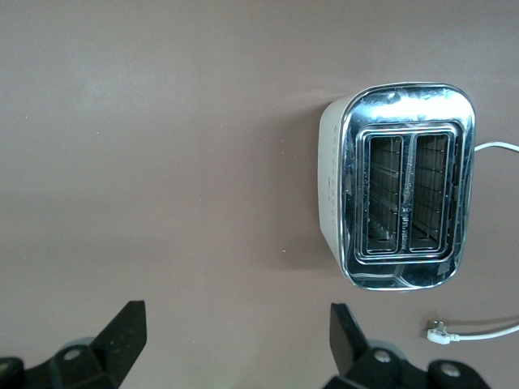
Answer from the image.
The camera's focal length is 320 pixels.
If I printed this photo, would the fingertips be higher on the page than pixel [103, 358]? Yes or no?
yes

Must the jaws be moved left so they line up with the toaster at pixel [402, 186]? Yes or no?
no

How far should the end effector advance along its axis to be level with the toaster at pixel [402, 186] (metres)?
0.206

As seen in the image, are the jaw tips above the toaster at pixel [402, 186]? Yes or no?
no

